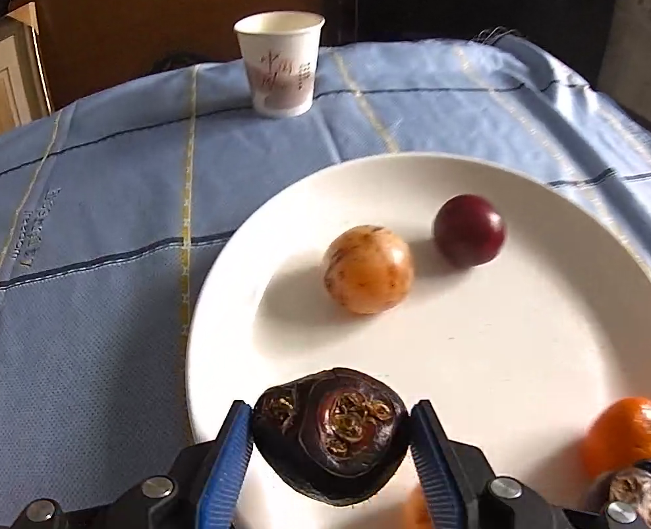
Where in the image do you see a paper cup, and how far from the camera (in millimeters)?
(279, 65), 297 millimeters

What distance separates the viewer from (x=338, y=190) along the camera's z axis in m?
0.23

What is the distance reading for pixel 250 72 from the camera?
1.021 ft

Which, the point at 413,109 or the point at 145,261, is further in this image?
the point at 413,109

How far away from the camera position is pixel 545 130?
1.148 ft

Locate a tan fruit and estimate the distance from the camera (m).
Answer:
(367,271), 0.178 m

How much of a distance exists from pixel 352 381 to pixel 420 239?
0.437ft

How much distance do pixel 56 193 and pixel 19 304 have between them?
0.372 ft

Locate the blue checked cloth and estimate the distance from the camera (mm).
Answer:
[40, 306], 209 mm

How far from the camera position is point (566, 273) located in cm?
21.9

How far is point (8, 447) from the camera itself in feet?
0.49

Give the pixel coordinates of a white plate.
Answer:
(567, 338)

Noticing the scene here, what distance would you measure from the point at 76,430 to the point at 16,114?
1.09 m

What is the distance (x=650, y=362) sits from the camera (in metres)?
0.17

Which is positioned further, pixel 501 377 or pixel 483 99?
pixel 483 99

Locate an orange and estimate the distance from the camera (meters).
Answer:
(628,437), 0.120 meters

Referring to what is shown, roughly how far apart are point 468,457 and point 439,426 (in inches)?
0.55

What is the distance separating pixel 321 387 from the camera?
116mm

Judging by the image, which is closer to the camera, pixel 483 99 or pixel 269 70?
pixel 269 70

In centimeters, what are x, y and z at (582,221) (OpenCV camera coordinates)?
(16.1, -3.1, 21.9)

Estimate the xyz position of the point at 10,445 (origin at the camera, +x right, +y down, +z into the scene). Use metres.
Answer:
(-0.170, 0.090, 0.152)

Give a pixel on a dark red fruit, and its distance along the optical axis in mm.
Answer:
(470, 231), 200 mm

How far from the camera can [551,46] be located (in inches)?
42.15
